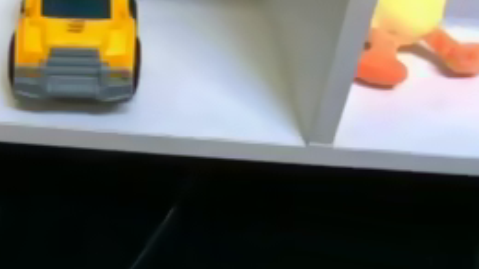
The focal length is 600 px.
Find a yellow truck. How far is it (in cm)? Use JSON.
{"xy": [76, 43], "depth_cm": 27.1}
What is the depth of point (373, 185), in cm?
40.0
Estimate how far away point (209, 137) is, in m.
0.289
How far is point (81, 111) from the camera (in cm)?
29.6
